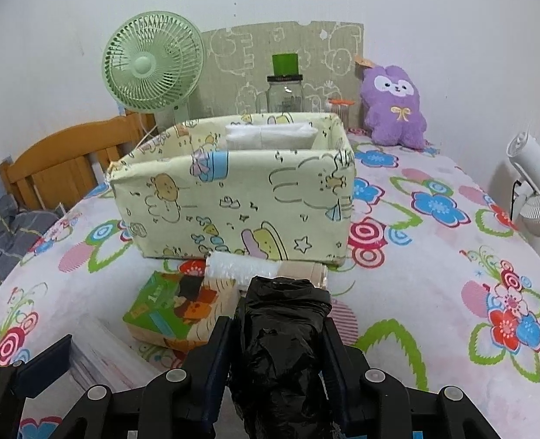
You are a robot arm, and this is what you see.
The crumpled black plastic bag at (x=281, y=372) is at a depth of 7.7 cm.
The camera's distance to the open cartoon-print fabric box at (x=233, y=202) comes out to 19.4 cm.
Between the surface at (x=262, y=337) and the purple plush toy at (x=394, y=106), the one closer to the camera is the surface at (x=262, y=337).
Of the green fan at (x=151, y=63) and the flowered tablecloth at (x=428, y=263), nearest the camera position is the flowered tablecloth.
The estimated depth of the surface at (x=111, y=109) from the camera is 66.7 cm.
